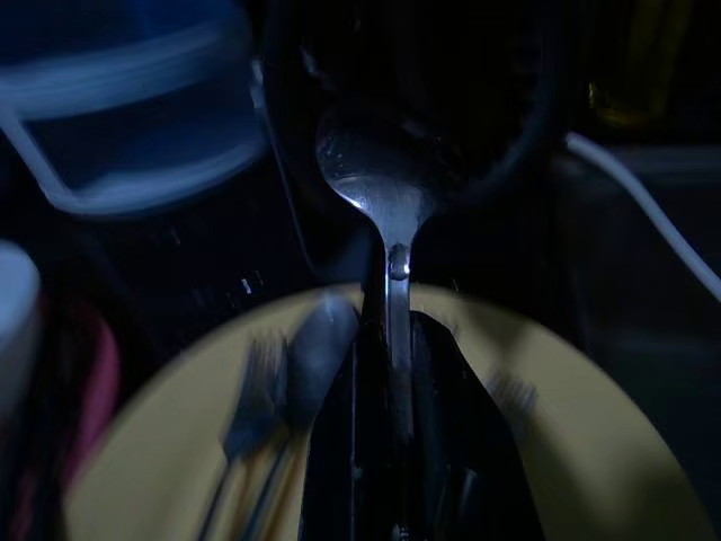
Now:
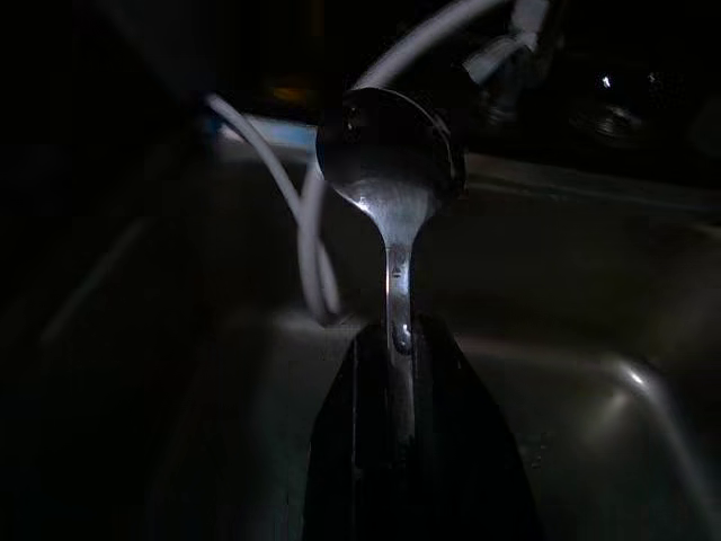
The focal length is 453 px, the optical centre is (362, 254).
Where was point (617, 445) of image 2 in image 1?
out of view
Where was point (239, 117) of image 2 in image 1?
[591, 150]
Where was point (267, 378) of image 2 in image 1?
hidden
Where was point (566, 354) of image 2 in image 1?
out of view
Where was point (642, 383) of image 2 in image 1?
out of view
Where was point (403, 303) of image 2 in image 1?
on the gripper
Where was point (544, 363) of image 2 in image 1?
out of view
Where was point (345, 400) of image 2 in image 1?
on the gripper
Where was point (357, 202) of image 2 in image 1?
moved
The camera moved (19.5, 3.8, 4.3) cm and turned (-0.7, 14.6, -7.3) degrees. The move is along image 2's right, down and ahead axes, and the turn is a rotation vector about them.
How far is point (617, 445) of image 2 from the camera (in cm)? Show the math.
Match in image 1: out of view, so can't triangulate
Estimated depth ≈ 42.5 cm
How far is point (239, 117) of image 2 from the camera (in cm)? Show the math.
Match in image 1: (591, 150)
Lens distortion: small
With the camera's turn undone = (591, 150) rotated by (0.7, -14.6, 7.3) degrees = (471, 174)
Shift in x = 471 - 239 = 232 px
Pixels from centre = 471 - 362 = 109 px
Depth = (focal length · move right - pixels from centre · move ahead) / shift = (453 · 19.5 - 109 · 4.3) / 232 = (8833.5 - 468.7) / 232 = 8364.8 / 232 = 36.1 cm
